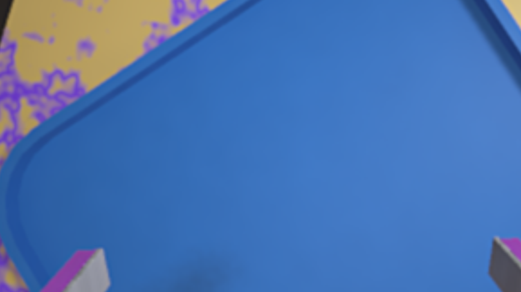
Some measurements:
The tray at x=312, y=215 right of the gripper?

yes

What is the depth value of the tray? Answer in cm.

22.8 centimeters

